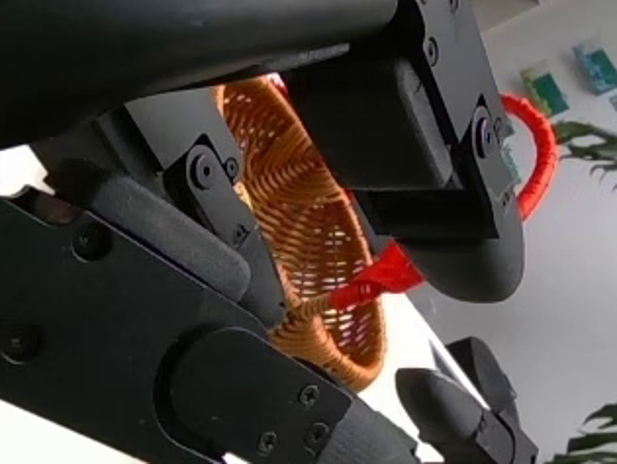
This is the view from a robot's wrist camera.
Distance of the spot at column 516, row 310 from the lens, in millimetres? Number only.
3088
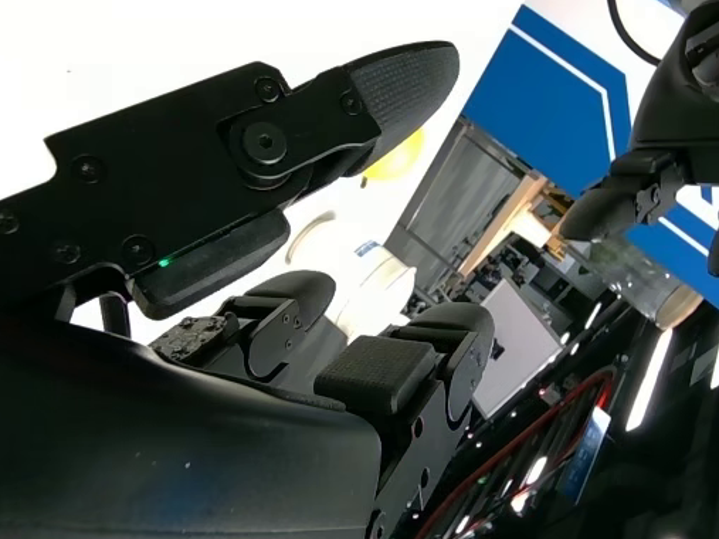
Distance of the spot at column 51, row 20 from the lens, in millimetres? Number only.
205
